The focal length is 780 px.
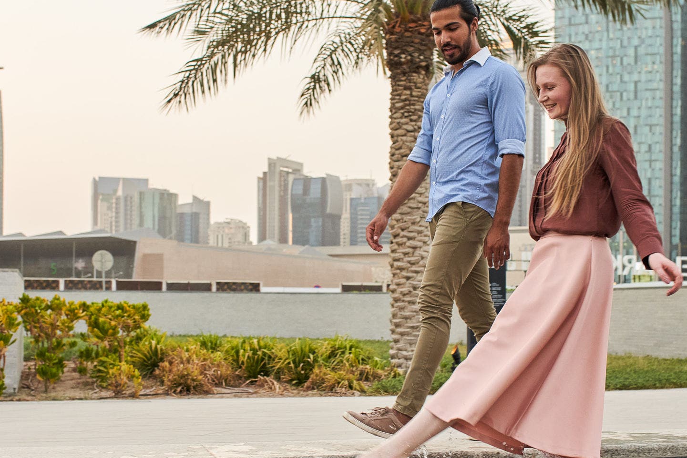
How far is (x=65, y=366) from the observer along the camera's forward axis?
844 cm

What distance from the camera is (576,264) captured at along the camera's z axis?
2.63 m

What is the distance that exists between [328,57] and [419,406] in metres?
10.3

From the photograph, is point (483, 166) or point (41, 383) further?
point (41, 383)

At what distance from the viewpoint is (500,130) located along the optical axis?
128 inches

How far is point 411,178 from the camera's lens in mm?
3559

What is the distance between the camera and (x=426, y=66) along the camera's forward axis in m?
10.0

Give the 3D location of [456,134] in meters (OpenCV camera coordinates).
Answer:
(0.47, -0.40, 3.32)

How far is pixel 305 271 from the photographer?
6062 centimetres

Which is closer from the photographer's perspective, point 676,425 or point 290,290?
point 676,425

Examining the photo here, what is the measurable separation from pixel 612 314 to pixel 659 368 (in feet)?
17.4

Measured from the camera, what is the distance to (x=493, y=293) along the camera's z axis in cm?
831

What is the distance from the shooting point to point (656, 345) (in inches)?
542

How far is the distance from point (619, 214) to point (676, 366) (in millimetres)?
9313

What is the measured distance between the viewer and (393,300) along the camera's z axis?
383 inches

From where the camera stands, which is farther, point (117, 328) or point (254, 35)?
point (254, 35)

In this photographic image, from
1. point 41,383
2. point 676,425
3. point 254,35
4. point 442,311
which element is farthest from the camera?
point 254,35

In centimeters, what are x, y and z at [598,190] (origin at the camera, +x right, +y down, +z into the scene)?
(86, -13, 270)

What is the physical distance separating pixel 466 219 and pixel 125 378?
5175 mm

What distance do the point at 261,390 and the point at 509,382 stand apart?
18.2 feet

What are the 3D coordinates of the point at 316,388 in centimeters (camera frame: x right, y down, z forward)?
(-27, 162, 786)

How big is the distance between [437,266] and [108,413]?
2949mm

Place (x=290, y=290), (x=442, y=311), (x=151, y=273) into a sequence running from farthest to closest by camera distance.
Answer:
(x=151, y=273)
(x=290, y=290)
(x=442, y=311)
